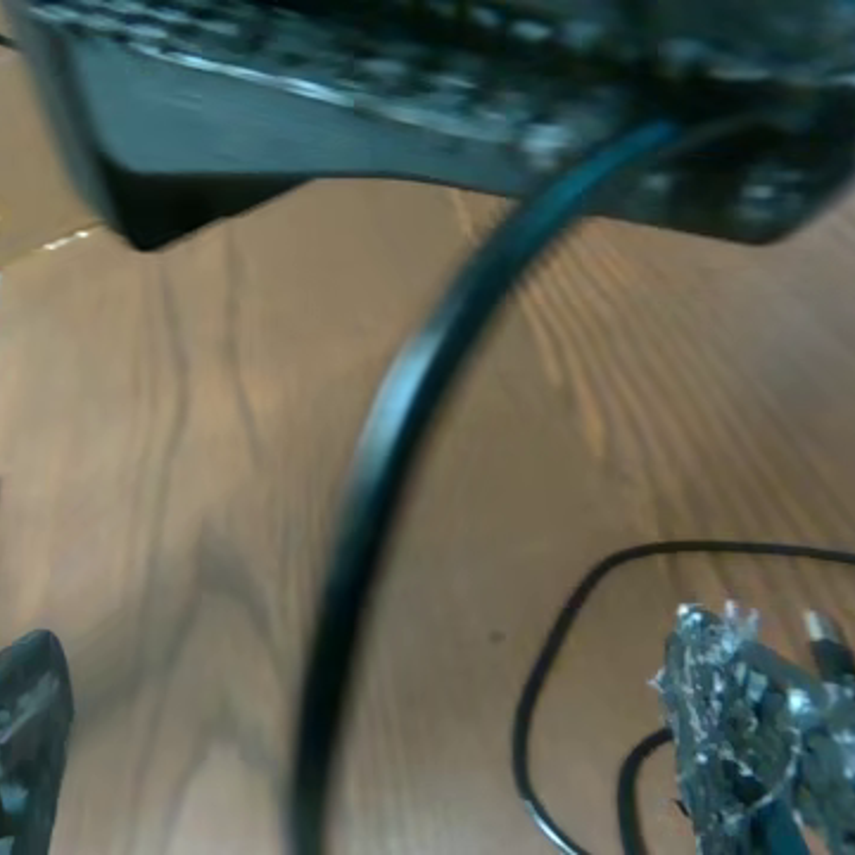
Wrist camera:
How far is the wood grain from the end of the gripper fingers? My estimate: 38.1 cm.
